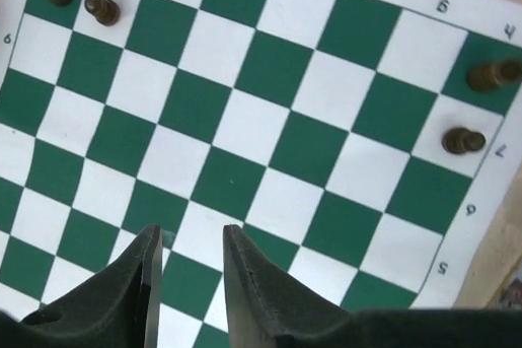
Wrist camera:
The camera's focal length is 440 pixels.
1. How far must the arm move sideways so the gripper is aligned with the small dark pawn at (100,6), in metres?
Left by 0.05 metres
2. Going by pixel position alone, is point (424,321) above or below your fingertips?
Below
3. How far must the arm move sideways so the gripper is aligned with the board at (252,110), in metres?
Right by 0.04 metres
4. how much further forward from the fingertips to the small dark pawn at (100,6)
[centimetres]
~16 centimetres
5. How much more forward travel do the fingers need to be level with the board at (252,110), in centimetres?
~12 centimetres
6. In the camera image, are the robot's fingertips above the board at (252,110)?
No
